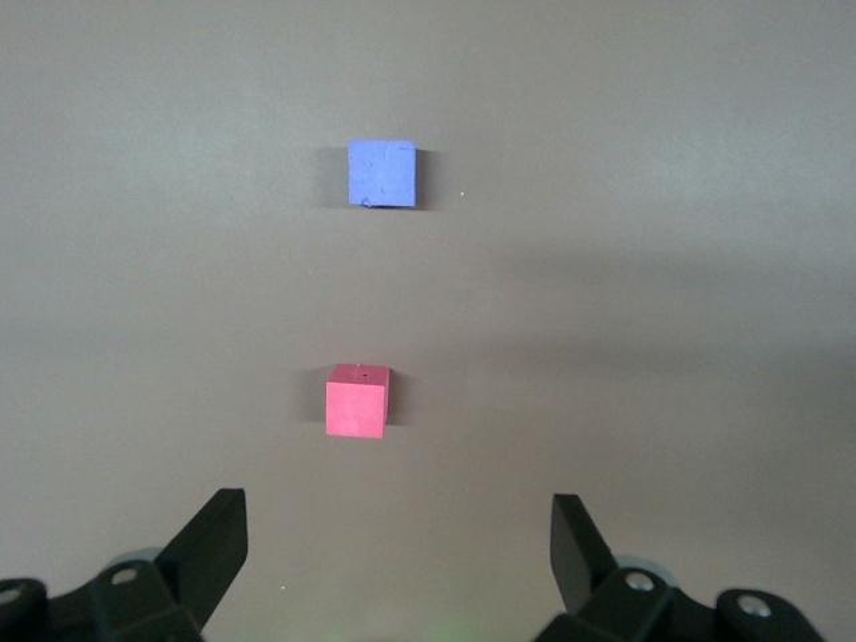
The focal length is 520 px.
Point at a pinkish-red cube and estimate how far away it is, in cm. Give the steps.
Position in the image: (357, 400)
Endpoints: (357, 364), (357, 438)
Size in the image = 438 - 364 = 74 px
Physical size ~ 8.1 cm
Depth = focal length * physical size / size in the image = 520 * 8.1 / 74 = 56.9 cm
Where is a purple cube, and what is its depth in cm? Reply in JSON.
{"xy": [381, 174], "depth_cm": 48.5}
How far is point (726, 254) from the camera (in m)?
0.558
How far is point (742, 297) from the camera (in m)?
0.570
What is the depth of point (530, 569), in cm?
64.9
